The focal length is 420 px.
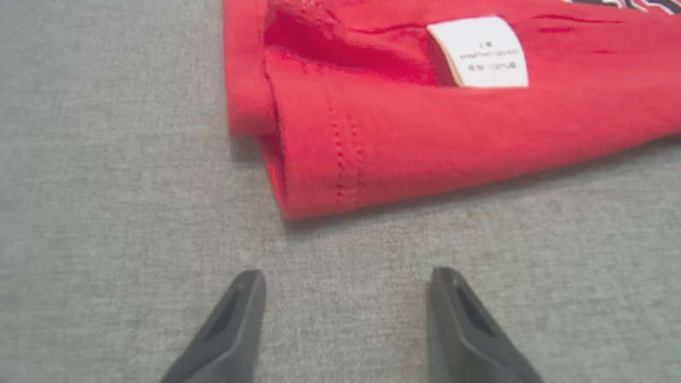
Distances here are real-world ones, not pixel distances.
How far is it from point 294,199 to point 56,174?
7.0cm

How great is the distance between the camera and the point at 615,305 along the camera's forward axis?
105 mm

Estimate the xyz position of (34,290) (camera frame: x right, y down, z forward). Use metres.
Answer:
(-0.072, 0.023, 0.099)

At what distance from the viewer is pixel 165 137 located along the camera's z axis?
0.427ft

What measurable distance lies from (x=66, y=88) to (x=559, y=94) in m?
0.15

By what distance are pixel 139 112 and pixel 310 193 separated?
0.230 feet

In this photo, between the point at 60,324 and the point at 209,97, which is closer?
the point at 60,324

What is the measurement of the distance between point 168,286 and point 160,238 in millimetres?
14

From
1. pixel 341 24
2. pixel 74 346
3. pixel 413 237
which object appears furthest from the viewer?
pixel 341 24

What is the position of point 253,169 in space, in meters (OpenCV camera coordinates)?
(-0.025, -0.006, 0.124)

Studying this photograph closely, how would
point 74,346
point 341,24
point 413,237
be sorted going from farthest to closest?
point 341,24
point 413,237
point 74,346

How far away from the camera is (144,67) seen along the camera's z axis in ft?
0.49

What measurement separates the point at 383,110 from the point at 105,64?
0.341ft

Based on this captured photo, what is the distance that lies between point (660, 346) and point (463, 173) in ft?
0.21

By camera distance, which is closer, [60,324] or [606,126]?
[60,324]

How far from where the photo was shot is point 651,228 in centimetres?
11.9

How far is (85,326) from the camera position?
0.10 metres

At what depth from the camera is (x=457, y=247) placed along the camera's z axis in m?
0.11

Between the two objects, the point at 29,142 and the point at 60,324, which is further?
the point at 29,142

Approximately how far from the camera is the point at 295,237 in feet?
0.36

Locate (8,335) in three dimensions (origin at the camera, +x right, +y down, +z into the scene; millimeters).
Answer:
(-74, 32, 92)

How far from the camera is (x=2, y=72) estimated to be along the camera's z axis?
14.7 centimetres

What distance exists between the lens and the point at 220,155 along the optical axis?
126 mm
